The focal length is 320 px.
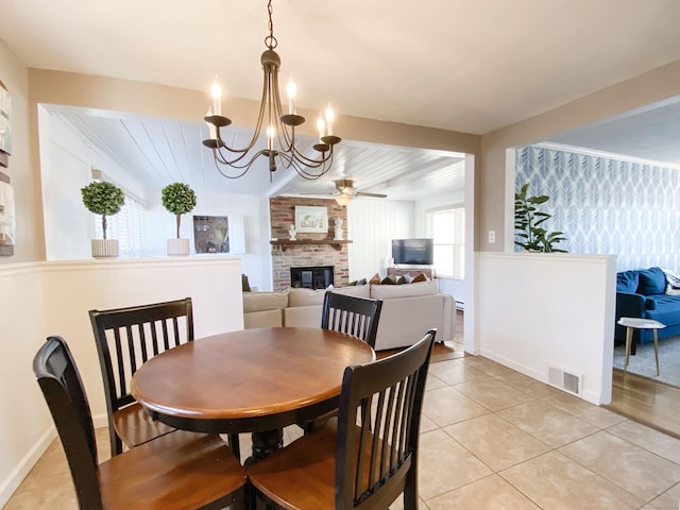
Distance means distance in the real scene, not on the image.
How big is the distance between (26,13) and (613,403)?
13.9ft

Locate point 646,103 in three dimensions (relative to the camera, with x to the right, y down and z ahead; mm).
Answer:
(2022, -999, 2094)

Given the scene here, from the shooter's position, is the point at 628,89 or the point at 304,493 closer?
the point at 304,493

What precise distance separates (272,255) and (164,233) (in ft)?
6.61

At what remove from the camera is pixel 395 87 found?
2240 millimetres

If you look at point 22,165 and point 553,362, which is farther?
point 553,362

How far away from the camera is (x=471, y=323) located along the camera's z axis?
3.42 m

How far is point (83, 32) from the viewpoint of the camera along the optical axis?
5.34ft

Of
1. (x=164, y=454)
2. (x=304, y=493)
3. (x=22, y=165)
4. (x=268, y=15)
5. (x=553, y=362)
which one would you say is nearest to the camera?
(x=304, y=493)

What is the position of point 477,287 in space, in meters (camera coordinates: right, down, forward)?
(1.47, 0.35, 3.39)

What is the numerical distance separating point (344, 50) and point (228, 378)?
5.83 feet

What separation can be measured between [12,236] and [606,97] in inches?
152

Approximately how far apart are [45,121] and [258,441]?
7.84 ft

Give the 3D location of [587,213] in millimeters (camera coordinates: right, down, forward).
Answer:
(3207, -545, 4121)

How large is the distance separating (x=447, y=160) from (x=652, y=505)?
3.55m

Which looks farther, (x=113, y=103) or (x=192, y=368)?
(x=113, y=103)

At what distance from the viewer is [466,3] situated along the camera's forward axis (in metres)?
1.45

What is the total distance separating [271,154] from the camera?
1.51 meters

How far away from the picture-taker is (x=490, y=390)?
103 inches

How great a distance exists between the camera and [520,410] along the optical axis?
2.29 metres

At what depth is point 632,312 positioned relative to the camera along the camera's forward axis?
135 inches

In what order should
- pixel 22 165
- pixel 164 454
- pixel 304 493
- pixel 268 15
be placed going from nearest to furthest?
pixel 304 493 → pixel 164 454 → pixel 268 15 → pixel 22 165

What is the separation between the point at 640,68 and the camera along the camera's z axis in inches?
79.7
